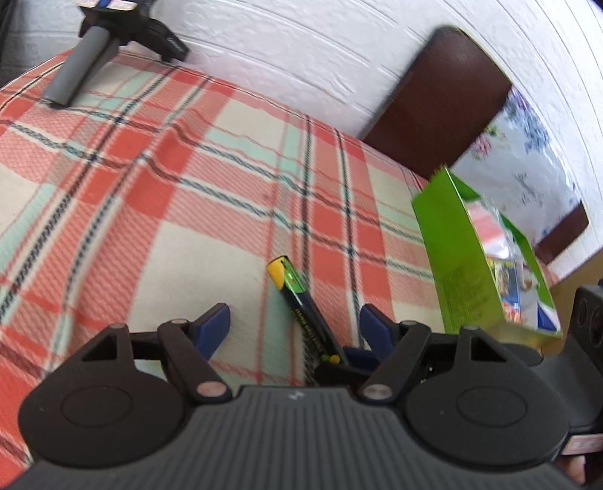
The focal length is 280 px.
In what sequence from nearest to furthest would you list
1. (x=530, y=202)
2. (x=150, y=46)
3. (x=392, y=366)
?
1. (x=392, y=366)
2. (x=150, y=46)
3. (x=530, y=202)

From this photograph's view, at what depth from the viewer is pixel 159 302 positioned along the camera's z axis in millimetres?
142

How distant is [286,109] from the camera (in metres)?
0.357

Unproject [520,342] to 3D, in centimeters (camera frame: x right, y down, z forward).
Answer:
(27.4, 11.9, 24.2)

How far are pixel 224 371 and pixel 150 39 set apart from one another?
1.114 ft

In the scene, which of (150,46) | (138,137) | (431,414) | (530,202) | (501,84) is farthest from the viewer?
(530,202)

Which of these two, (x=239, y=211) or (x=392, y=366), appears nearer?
(x=392, y=366)

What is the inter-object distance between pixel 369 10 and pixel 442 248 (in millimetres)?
323

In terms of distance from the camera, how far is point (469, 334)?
0.264 ft

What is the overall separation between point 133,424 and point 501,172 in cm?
61.4

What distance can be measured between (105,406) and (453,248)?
308 millimetres

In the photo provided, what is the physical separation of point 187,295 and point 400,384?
128mm

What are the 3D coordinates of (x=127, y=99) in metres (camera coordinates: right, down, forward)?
(-0.167, -0.145, 0.220)

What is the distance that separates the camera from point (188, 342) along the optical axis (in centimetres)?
8.3

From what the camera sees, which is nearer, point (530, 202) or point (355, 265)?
point (355, 265)

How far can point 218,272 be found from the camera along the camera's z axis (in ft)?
0.563

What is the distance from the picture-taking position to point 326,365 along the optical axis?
0.489 ft

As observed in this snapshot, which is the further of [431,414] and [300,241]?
[300,241]

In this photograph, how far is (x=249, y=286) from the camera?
17.6 cm

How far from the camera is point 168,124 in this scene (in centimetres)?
21.0

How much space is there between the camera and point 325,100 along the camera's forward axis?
38.4 cm

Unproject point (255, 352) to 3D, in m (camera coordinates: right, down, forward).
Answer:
(-0.022, 0.063, 0.154)

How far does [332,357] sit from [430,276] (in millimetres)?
178
